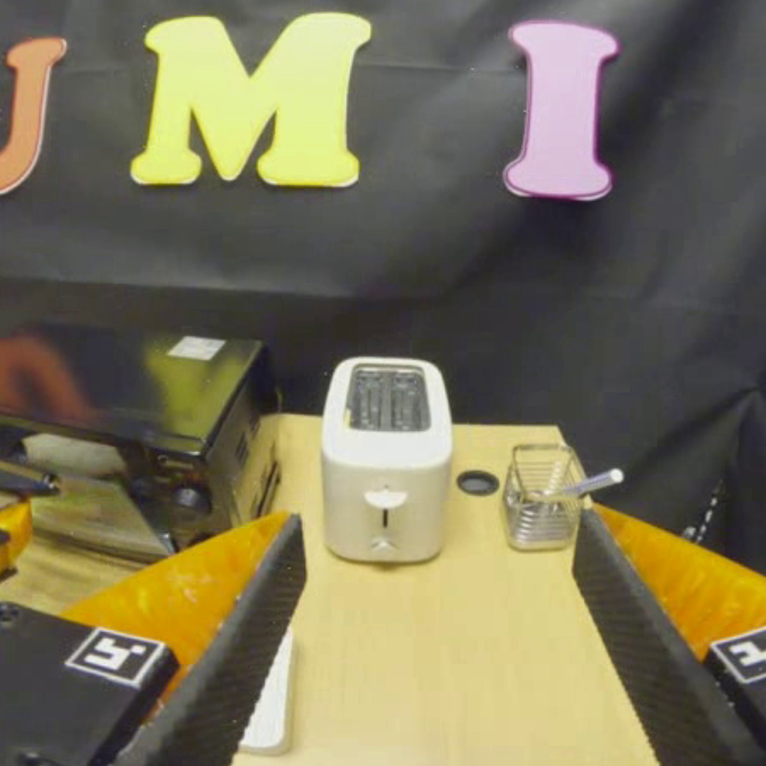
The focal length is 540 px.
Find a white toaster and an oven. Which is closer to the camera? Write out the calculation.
White toaster: pixel (384, 459), depth ≈ 44.8 cm
Oven: pixel (99, 425), depth ≈ 38.0 cm
Depths: 38.0 < 44.8
Closer: oven
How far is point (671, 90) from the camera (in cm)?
69.6
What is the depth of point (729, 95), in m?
0.69
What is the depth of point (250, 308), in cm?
78.4
